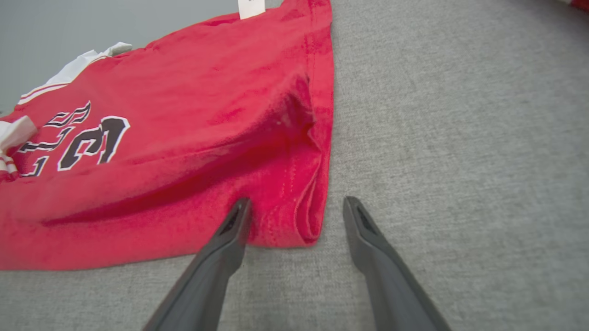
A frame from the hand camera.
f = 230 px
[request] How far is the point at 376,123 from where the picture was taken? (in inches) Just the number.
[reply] 4.5
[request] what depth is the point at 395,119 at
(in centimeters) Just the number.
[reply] 11.3
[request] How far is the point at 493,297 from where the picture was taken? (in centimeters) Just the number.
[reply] 7.3
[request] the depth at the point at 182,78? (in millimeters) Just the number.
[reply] 181
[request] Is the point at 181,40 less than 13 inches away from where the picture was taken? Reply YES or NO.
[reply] YES
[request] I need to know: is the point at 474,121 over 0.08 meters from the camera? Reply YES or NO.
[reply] YES
